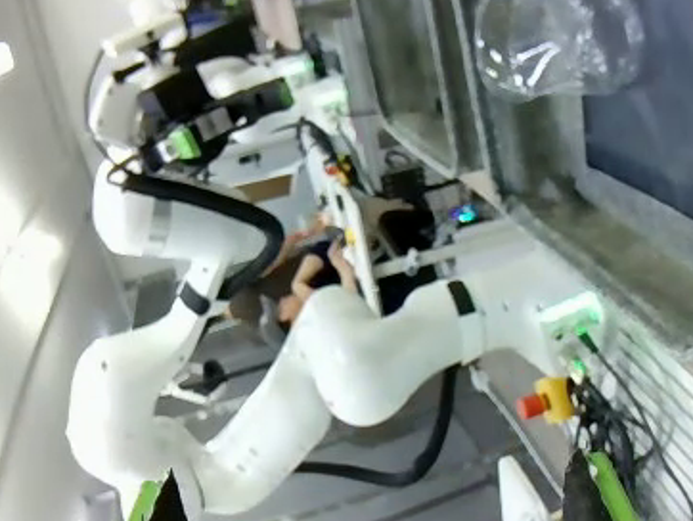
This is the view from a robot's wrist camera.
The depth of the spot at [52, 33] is 555.9 centimeters.
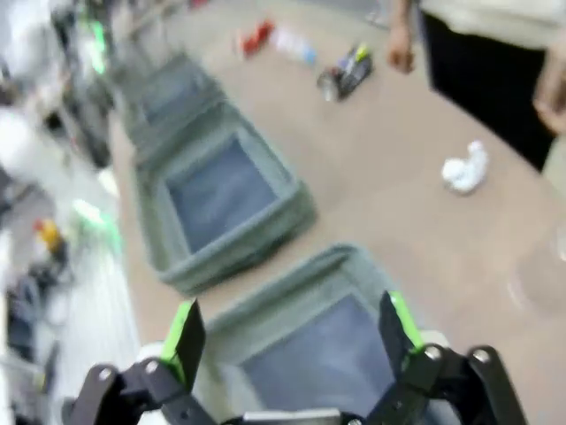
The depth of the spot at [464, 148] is 41.3 centimeters.
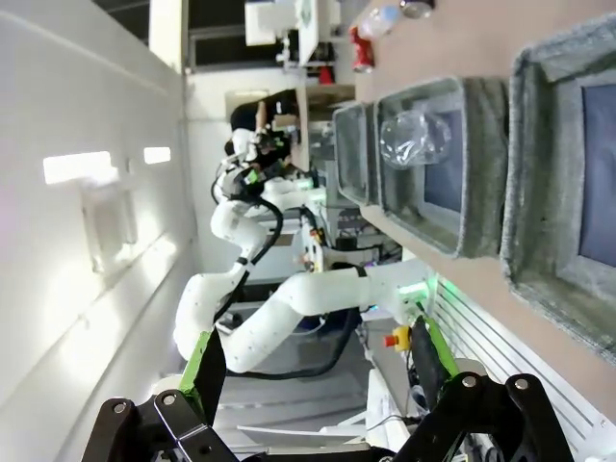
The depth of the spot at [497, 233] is 37.9 centimeters.
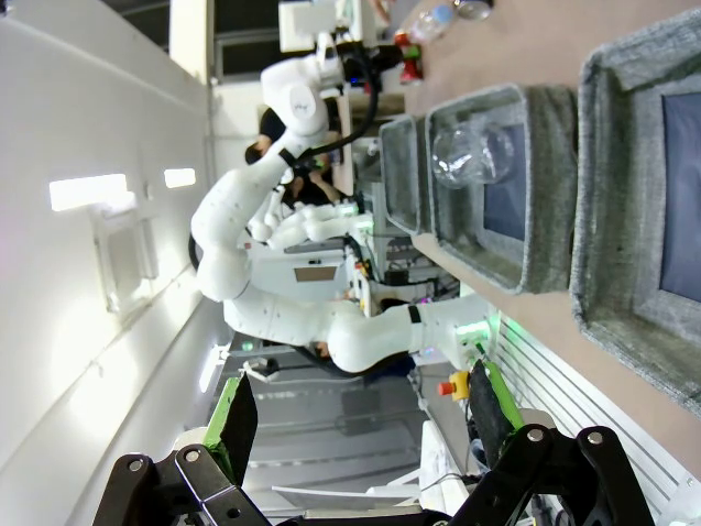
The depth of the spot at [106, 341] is 241.5 centimeters.
